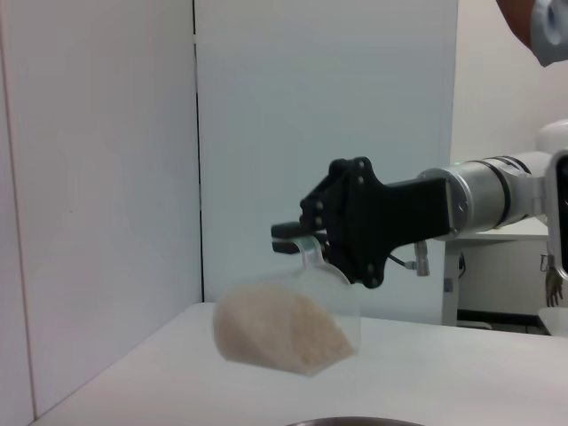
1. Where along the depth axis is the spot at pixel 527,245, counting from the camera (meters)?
2.65 meters.
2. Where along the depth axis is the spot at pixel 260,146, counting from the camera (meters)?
0.89 meters.
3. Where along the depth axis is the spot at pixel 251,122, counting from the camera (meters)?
0.88 meters.
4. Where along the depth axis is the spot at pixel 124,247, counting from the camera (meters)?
0.71 meters.
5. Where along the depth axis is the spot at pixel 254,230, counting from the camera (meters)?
0.91 meters.
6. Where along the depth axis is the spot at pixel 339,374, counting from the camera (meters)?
0.67 meters.
